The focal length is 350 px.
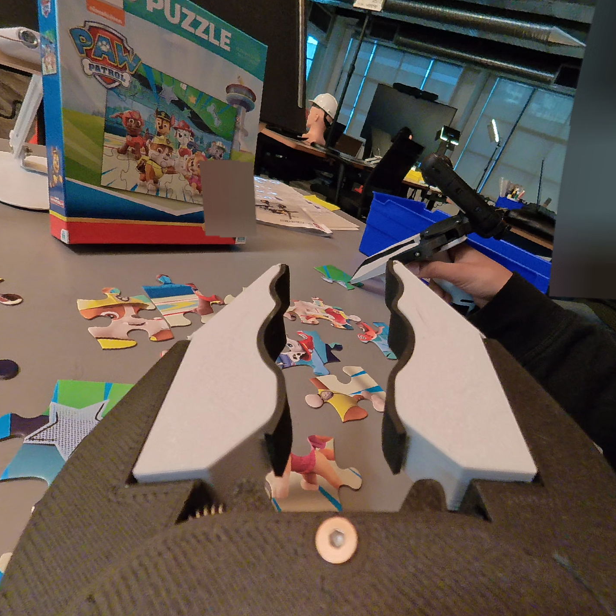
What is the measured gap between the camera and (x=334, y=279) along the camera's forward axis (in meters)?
0.455

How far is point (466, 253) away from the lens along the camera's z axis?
0.410 meters

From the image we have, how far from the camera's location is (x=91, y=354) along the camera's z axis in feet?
0.736

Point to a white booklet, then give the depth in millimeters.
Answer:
(291,211), 648 millimeters

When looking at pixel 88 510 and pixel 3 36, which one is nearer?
pixel 88 510

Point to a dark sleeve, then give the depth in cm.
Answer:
(552, 342), 36.5 cm

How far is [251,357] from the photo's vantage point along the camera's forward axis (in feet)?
0.295

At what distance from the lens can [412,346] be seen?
0.090 m

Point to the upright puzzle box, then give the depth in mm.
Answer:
[142, 111], 310 mm

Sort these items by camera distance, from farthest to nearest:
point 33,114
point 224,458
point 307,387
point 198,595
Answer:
point 33,114 → point 307,387 → point 224,458 → point 198,595

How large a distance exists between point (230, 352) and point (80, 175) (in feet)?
0.932

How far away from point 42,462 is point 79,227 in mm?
210

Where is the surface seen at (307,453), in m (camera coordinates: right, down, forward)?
(0.001, 0.085, 0.207)

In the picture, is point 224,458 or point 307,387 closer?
point 224,458

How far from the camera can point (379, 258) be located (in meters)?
0.435

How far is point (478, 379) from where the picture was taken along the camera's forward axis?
78mm

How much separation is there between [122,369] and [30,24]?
0.283m

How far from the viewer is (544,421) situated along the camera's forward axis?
67 millimetres

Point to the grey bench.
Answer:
(178, 264)

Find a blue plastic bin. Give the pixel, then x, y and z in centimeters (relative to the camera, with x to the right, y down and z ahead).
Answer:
[395,224], at (14.3, -13.4, 54.6)

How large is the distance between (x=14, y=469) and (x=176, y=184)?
268 millimetres

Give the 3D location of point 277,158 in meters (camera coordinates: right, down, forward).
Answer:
(-0.215, -1.149, 2.699)
